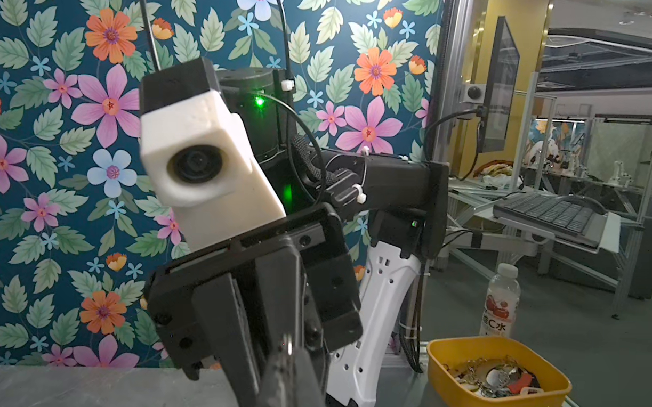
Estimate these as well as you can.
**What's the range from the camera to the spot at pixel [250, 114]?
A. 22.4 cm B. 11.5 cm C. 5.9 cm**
A

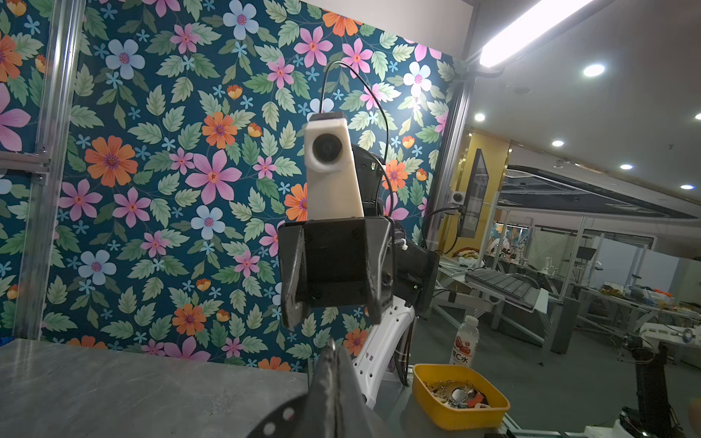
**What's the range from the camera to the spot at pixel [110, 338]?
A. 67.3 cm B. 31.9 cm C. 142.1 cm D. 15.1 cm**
A

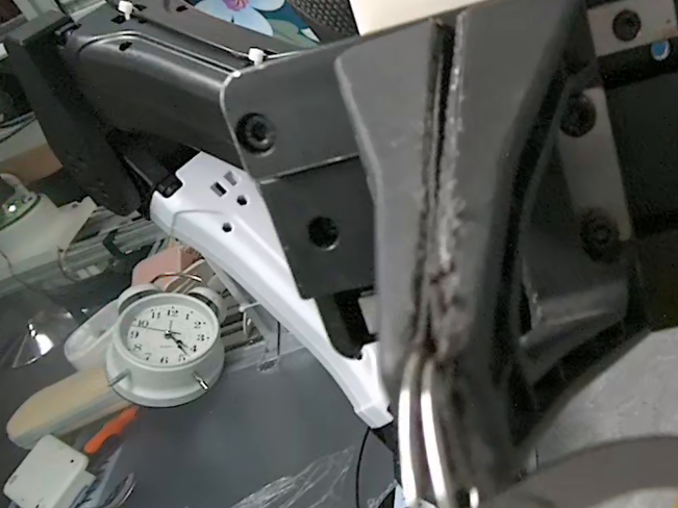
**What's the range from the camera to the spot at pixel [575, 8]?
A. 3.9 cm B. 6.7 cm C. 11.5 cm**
C

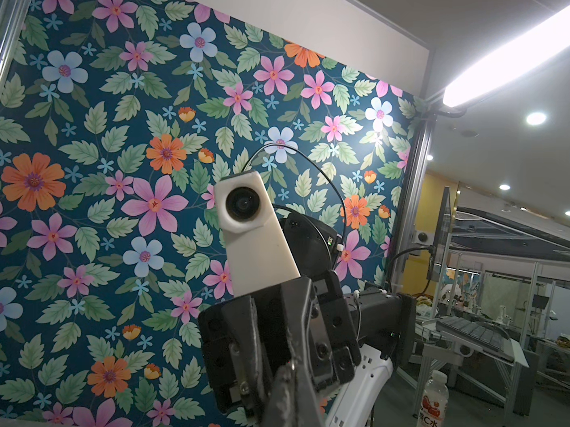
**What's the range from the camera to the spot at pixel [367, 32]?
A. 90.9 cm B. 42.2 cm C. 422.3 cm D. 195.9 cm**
A

